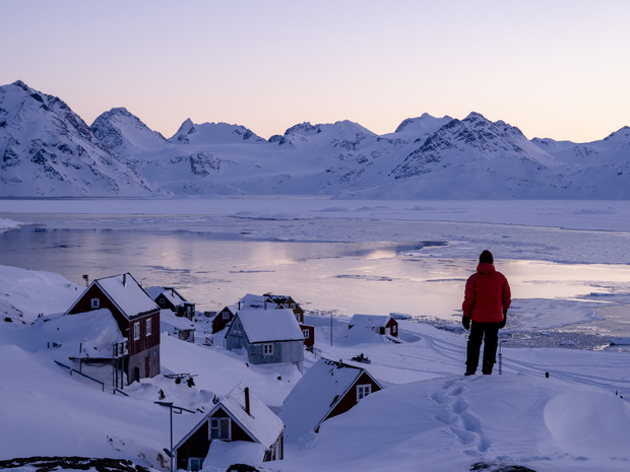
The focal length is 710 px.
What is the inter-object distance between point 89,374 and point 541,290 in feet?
128

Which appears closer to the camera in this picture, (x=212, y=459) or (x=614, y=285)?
(x=212, y=459)

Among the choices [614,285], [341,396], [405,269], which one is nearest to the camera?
[341,396]

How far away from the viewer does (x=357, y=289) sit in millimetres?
57950

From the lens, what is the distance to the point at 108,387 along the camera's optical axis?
26.5 metres

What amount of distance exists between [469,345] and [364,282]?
48620mm

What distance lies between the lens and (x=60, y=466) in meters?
13.2

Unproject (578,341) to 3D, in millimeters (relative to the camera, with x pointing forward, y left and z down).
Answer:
(38865, -14522, 5826)

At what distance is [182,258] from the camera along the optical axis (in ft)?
258

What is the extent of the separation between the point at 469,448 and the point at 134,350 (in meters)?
20.3

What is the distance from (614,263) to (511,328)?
36101 mm

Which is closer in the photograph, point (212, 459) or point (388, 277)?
point (212, 459)

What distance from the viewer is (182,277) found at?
207ft

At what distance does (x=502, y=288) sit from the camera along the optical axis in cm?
1266

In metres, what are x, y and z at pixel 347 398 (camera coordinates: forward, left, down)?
(23.07, -1.04, 5.26)

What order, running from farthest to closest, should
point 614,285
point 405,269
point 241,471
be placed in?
1. point 405,269
2. point 614,285
3. point 241,471

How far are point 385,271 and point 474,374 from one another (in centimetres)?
5576

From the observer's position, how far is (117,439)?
19746 millimetres

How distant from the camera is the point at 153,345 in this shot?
3059cm

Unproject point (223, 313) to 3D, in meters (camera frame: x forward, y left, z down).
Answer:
(43.17, 5.53, 4.65)

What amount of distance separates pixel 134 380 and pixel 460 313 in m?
24.7

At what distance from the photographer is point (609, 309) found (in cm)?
4794

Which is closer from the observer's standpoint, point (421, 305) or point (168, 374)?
point (168, 374)
